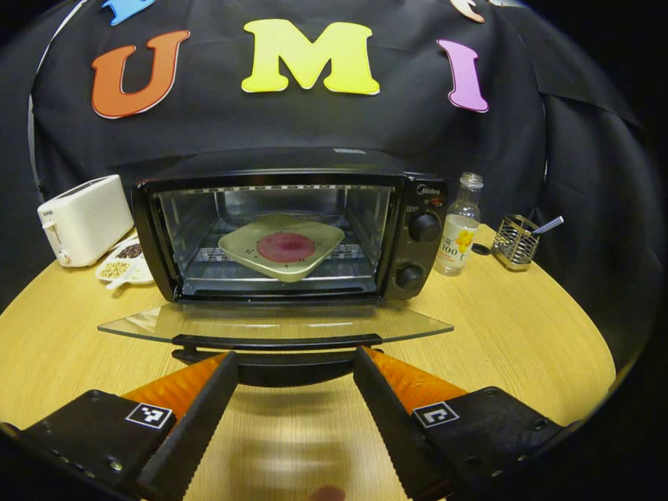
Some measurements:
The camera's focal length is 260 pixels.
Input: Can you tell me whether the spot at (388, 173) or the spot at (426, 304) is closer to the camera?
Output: The spot at (388, 173), by the look of it.
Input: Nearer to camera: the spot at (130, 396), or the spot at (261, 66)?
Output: The spot at (130, 396) is closer.
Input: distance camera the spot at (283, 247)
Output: Maybe 32.6 cm.
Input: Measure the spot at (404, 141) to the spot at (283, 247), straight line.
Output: It's about 47.2 cm.
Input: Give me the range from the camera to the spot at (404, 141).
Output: 57.8 cm, roughly.
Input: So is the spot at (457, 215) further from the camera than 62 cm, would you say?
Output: no
